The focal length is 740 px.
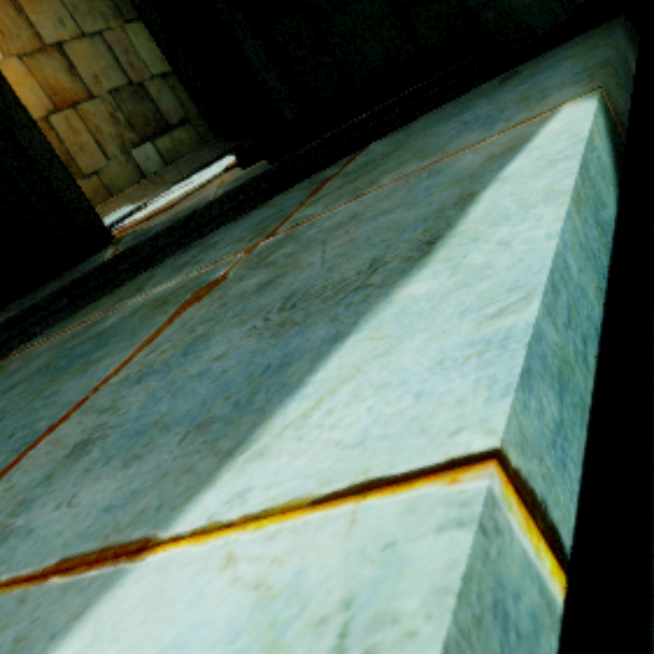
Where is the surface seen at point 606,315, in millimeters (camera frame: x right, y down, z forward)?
(497, -20, 1276)

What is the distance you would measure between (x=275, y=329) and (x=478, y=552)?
3.38ft

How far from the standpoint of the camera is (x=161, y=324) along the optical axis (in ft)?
8.04

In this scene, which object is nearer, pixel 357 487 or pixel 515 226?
pixel 357 487

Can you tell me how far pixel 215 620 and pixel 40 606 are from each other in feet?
1.30

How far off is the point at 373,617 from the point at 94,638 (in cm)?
42

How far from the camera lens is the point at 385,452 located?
956mm

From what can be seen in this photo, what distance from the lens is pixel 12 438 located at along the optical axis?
2173 millimetres

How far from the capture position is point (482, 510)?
2.47ft

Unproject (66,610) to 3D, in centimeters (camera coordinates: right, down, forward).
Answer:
(-32, 35, 110)

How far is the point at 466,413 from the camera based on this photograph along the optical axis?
92 cm

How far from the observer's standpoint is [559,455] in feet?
3.10

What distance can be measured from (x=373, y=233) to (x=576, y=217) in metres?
0.72

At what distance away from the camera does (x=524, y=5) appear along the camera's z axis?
326cm

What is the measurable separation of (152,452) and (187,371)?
0.37 meters

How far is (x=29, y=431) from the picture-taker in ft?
7.02

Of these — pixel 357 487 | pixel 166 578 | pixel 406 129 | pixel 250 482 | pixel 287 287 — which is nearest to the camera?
pixel 357 487

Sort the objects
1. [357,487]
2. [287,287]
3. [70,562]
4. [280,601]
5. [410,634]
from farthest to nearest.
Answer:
1. [287,287]
2. [70,562]
3. [357,487]
4. [280,601]
5. [410,634]

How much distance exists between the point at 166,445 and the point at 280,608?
2.19 feet

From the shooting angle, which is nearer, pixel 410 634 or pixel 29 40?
pixel 410 634

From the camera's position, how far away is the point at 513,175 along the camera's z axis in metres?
1.72

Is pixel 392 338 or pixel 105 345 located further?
pixel 105 345

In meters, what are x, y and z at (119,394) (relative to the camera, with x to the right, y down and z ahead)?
(-0.48, 0.14, 1.96)
